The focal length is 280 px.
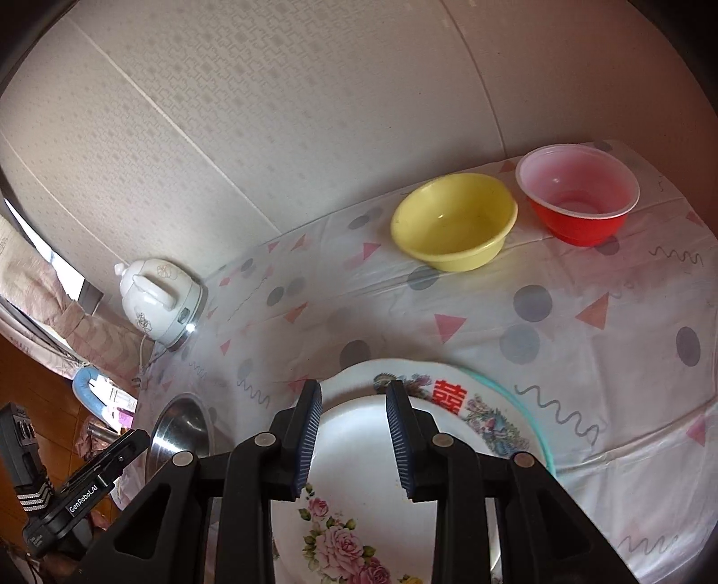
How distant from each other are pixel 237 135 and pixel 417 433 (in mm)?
414

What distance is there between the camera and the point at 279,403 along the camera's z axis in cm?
25.5

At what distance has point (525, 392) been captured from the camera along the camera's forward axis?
15.0 centimetres

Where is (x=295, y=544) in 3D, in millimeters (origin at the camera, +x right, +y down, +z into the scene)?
(-40, 162, 141)

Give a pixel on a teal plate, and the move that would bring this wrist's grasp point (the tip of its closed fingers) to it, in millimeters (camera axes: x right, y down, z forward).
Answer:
[534, 427], offset (92, 22, -18)

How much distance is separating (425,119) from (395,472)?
1.277 feet

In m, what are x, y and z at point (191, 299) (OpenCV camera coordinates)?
(-0.308, -0.028, 0.461)

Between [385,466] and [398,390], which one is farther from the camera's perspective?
[385,466]

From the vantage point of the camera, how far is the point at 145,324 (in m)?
0.403

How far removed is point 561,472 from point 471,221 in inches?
9.14

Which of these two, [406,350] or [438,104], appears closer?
[406,350]

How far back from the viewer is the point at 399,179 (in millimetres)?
368

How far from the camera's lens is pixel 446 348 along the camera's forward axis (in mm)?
199

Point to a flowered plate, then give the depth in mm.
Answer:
(489, 422), 128 mm

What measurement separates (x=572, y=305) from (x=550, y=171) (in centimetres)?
13.1

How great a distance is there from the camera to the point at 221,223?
1.443ft

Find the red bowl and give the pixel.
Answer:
[579, 198]

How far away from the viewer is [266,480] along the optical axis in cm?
6.2

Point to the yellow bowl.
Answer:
(453, 220)

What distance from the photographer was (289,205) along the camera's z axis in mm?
414
